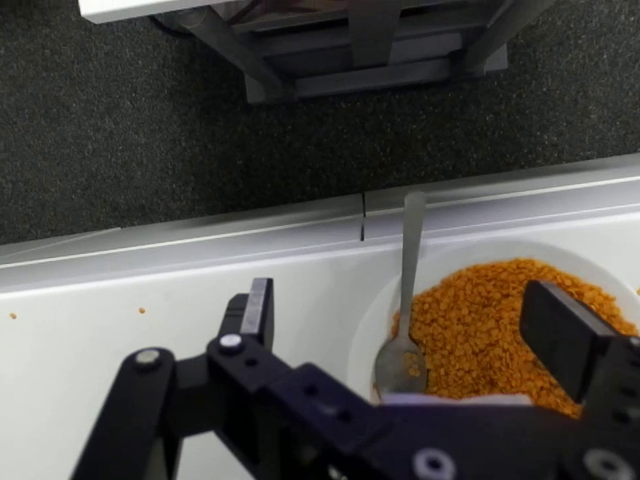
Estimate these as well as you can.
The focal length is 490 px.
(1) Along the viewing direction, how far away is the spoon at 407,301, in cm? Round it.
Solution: It's roughly 30 centimeters from the lens.
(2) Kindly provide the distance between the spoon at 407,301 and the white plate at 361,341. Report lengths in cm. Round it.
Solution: Looks like 4 centimeters.
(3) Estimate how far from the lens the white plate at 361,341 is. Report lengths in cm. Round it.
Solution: Its depth is about 32 centimeters.
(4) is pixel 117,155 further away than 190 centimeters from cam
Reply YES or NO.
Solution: NO
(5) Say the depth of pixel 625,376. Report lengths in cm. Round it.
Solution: It's roughly 10 centimeters from the lens.
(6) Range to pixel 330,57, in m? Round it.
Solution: Its depth is about 1.05 meters.
